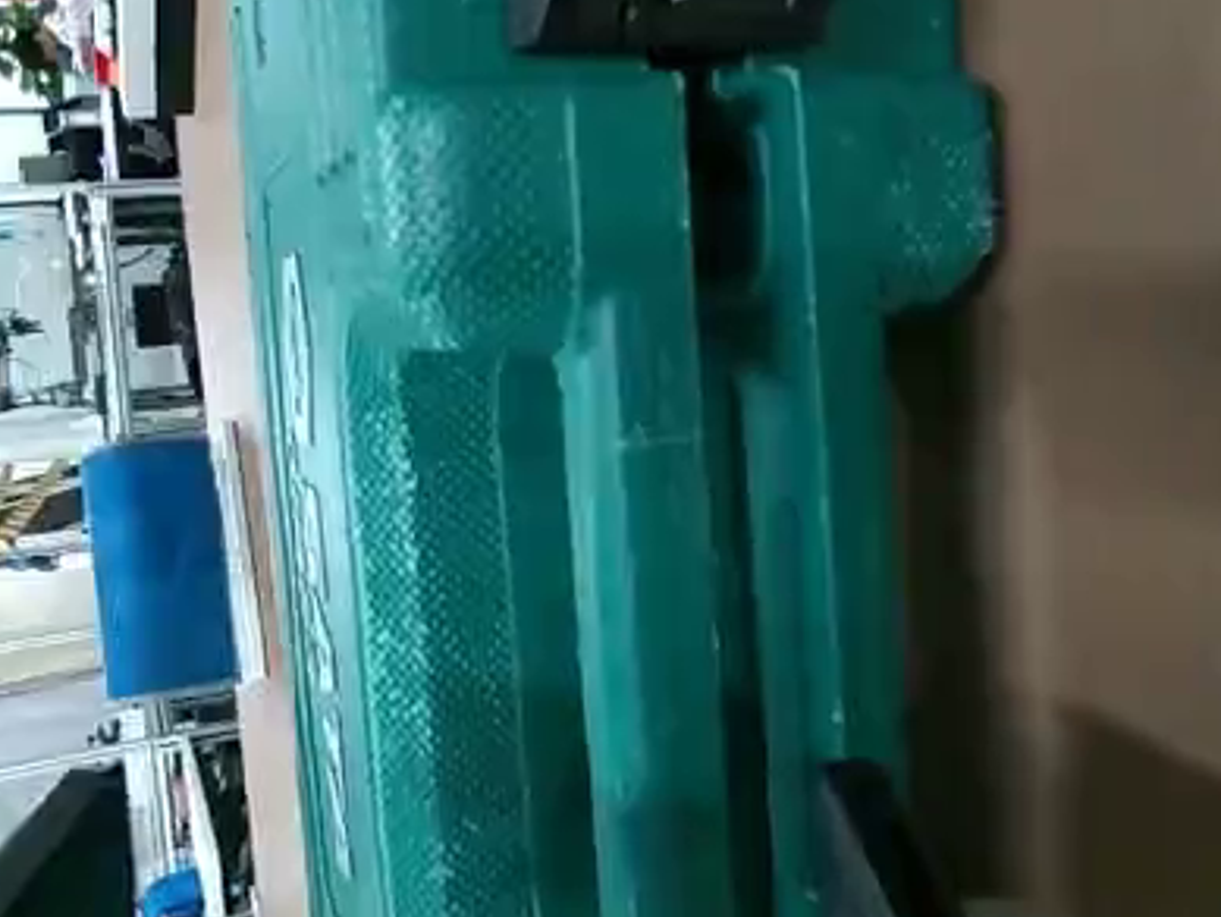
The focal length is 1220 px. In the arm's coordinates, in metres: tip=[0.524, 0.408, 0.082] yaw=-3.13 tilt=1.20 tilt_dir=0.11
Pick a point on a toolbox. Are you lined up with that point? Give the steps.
Toolbox: at (619, 130)
Spot straight below the gripper: (740, 718)
Gap right in the picture ≈ -0.007 m
Gap up in the picture ≈ 0.081 m
Picture right, in the arm's axes = (cos(yaw), sin(yaw)) = (cos(-3.13), sin(-3.13)) = (-1.000, -0.012)
Picture up, in the arm's axes = (-sin(yaw), cos(yaw)) = (0.012, -1.000)
Move = gap right * picture right + gap up * picture up = -0.007 * (-1.000, -0.012) + 0.081 * (0.012, -1.000) = (0.008, -0.081) m
Goal = tip + move = (0.524, 0.408) + (0.008, -0.081) = (0.532, 0.327) m
Distance to move = sqrt(0.008^2 + (-0.081)^2) = 0.081 m
Lined up (within 0.02 m)? 0.081 >= 0.02, so no
